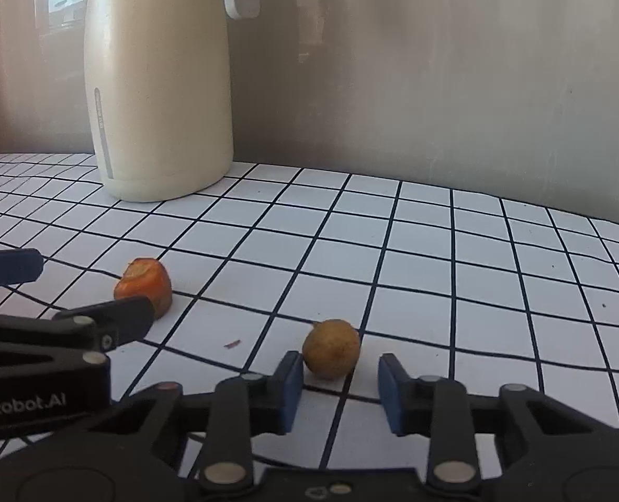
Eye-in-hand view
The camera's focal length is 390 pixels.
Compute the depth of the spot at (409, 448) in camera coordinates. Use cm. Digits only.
14.2
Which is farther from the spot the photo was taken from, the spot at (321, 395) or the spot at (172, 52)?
spot at (172, 52)
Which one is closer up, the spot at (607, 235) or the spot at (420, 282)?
spot at (420, 282)
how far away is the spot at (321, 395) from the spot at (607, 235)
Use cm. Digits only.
30.8
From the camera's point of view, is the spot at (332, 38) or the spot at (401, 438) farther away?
spot at (332, 38)
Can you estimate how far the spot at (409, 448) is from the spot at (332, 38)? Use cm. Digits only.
35.1
